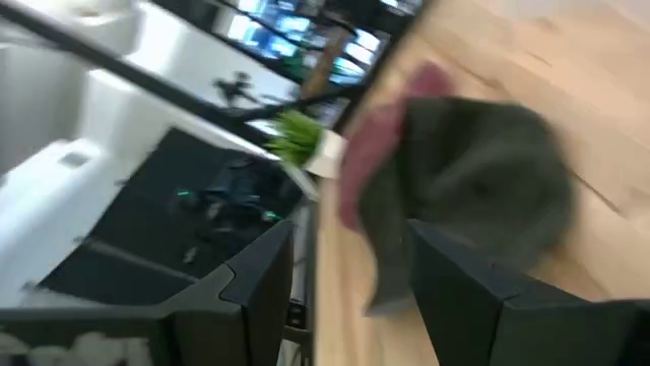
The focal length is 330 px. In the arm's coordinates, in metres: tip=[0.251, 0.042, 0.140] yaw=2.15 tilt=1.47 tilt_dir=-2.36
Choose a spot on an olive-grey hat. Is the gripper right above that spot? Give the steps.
Olive-grey hat: pixel (477, 183)
Spot straight below the gripper: right of the picture
Gap right in the picture ≈ -0.014 m
Gap up in the picture ≈ 0.150 m
Picture right, in the arm's axes = (cos(yaw), sin(yaw)) = (cos(2.15), sin(2.15)) = (-0.547, 0.837)
Picture up, in the arm's axes = (-sin(yaw), cos(yaw)) = (-0.837, -0.547)
Move = gap right × picture right + gap up × picture up = -0.014 × (-0.547, 0.837) + 0.150 × (-0.837, -0.547) = (-0.118, -0.094) m
Target = tip + move = (0.251, 0.042) + (-0.118, -0.094) = (0.133, -0.052) m
Length of the move = √((-0.118)² + (-0.094)²) = 0.151 m
Lined up (within 0.02 m)? 0.151 ≥ 0.02, so no
